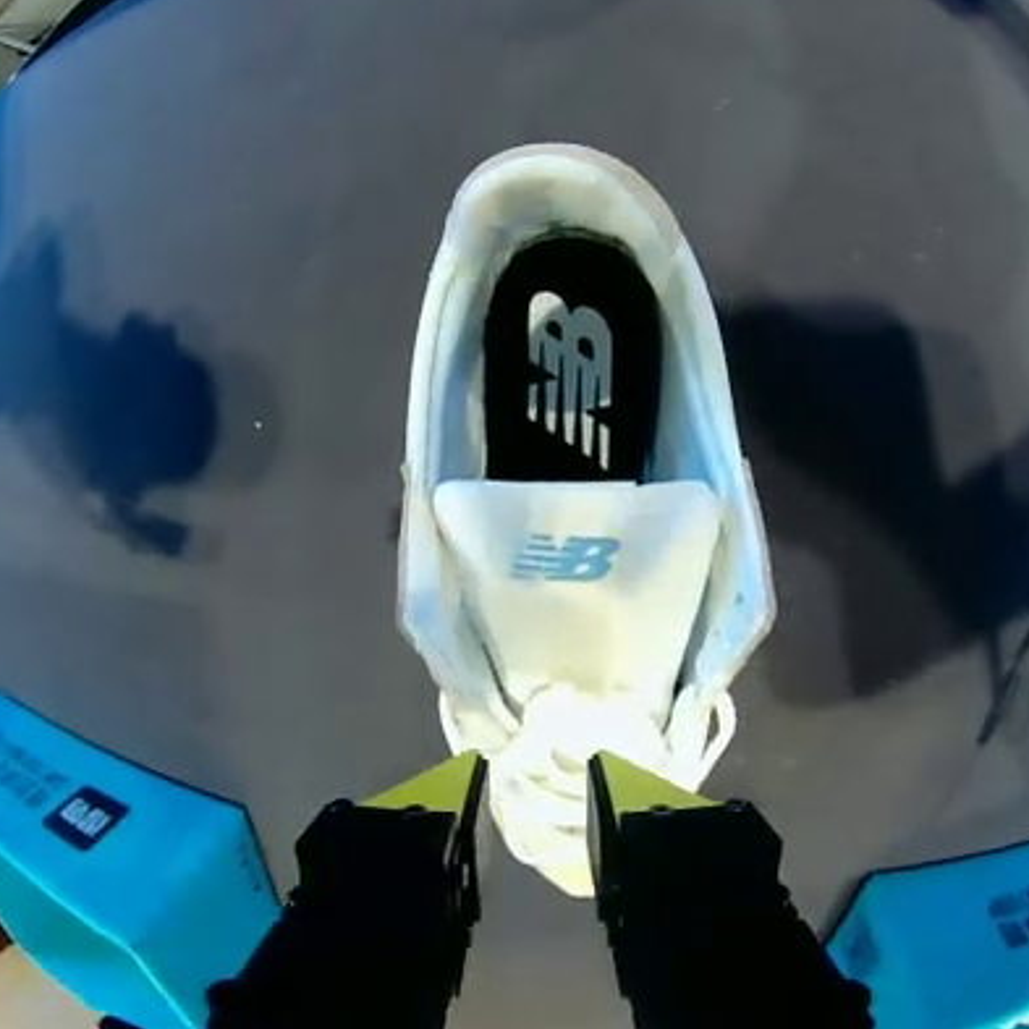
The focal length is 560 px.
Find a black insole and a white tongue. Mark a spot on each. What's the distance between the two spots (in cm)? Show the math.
Black insole: at (577, 373), depth ≈ 17.9 cm
White tongue: at (582, 579), depth ≈ 13.8 cm
Gap across the image ≈ 6.6 cm
Depth gap = 17.9 − 13.8 = 4.1 cm
Distance = √(gap across the image² + depth gap²) = √(6.6² + 4.1²) = 7.8 cm
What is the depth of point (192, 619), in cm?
27.3
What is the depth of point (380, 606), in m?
0.254
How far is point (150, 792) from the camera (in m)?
0.290
